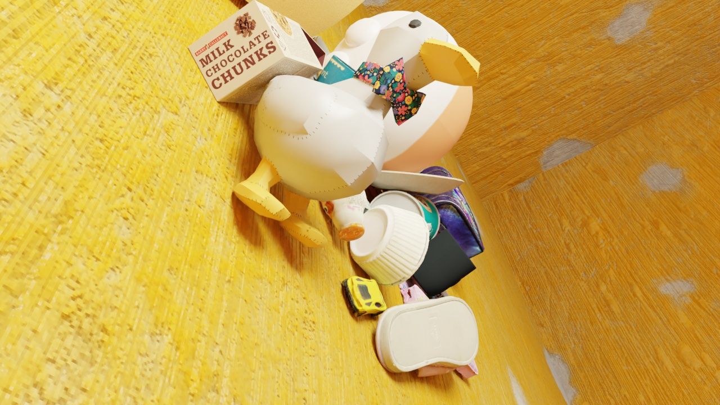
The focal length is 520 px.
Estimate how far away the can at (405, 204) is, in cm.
89.8
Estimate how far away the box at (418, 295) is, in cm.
92.9
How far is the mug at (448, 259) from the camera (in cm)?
90.8
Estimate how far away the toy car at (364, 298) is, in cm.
67.0
